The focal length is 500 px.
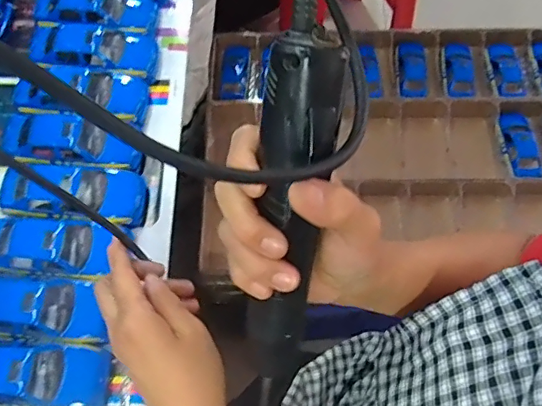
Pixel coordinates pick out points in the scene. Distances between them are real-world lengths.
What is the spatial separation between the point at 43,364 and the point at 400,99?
0.701 meters

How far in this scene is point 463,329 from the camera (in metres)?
0.300

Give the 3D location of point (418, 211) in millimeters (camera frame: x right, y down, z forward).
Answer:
(241, 14, 834)

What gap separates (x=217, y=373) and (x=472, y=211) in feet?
2.085

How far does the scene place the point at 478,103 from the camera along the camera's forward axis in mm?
870

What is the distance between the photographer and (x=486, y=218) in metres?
0.838

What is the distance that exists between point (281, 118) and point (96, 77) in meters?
0.325

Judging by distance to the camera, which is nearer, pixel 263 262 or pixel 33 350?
pixel 263 262

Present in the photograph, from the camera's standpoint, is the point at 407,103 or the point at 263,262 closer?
the point at 263,262

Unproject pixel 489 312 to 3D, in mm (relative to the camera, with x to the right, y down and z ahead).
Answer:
(125, 63, 292)

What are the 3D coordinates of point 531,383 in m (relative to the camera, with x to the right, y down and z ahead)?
(0.132, 0.092, 0.261)

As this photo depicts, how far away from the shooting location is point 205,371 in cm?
31.8

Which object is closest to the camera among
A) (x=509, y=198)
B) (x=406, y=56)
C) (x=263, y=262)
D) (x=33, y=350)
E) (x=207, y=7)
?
(x=263, y=262)

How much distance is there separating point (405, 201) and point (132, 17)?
0.511 metres

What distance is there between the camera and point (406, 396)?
31.5cm

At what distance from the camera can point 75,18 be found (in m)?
0.514

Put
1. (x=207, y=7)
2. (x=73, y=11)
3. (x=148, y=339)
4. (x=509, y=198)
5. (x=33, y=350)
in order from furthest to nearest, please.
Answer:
(x=509, y=198) > (x=207, y=7) > (x=73, y=11) > (x=33, y=350) > (x=148, y=339)

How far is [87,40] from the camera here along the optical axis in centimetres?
50.0

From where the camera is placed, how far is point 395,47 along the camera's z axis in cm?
92.7

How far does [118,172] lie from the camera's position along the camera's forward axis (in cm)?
46.4

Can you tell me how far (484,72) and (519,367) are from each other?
0.756 m

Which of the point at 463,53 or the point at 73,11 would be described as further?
the point at 463,53
